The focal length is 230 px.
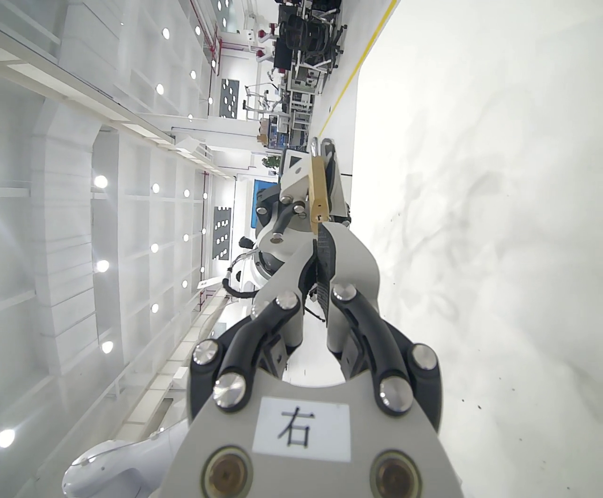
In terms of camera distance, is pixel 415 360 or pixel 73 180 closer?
pixel 415 360

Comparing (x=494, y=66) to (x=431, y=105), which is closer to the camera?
(x=494, y=66)

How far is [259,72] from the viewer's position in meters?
5.90

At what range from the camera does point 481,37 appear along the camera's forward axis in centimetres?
18.4

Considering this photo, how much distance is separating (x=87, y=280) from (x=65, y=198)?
1186 mm

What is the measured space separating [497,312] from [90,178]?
4.36 metres

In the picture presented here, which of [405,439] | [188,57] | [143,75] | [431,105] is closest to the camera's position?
[405,439]

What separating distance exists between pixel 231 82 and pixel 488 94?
754.6cm

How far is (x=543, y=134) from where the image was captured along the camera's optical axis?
13.7 cm

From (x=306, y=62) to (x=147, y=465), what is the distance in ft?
17.09

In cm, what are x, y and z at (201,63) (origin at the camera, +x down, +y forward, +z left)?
(-444.5, 549.3, 271.9)

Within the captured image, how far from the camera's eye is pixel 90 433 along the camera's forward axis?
2887 millimetres

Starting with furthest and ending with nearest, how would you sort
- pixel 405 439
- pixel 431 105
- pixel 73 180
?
pixel 73 180, pixel 431 105, pixel 405 439

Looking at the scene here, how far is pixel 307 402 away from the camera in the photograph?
57 mm

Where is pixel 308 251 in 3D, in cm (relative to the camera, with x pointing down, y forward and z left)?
(0.7, 11.7, -0.1)

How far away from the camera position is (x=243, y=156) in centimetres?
624.5

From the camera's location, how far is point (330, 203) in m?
0.15

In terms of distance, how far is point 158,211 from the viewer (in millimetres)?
4685

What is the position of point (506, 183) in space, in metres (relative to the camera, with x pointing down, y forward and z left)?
(-0.040, 0.164, -0.147)

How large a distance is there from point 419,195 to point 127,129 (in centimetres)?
469.6

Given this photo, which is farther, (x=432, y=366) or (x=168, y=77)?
(x=168, y=77)

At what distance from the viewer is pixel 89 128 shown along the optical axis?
2.81m

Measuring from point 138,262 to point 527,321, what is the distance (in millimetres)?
5248
